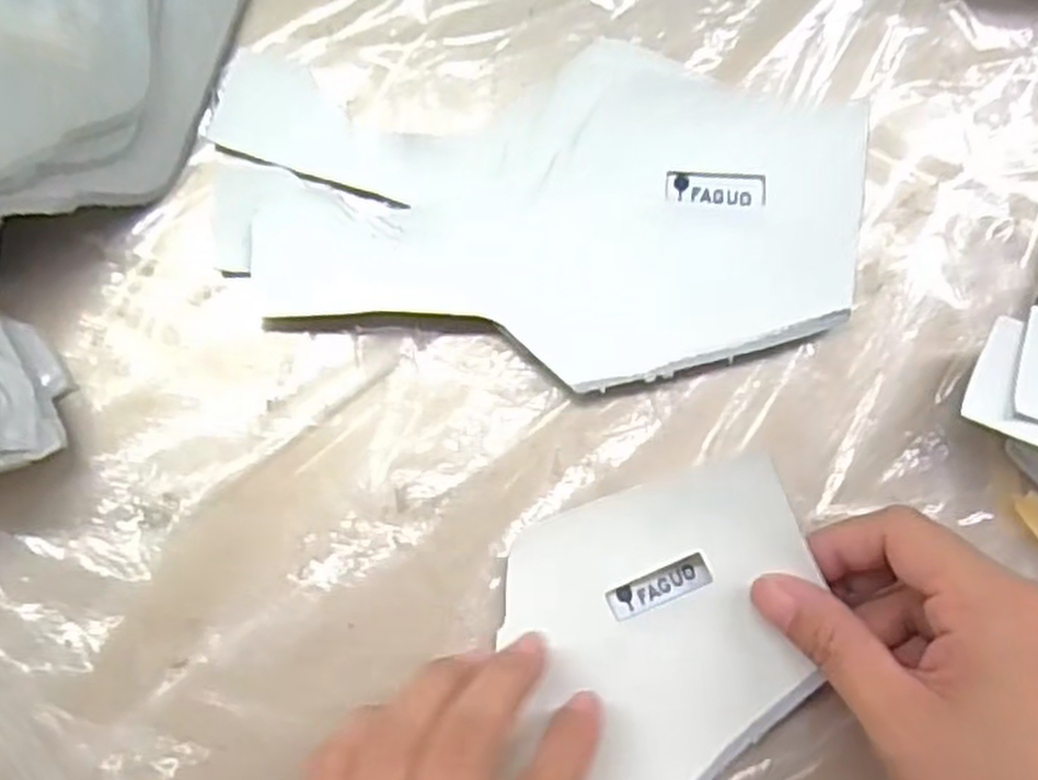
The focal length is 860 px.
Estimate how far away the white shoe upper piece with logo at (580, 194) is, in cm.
30.4
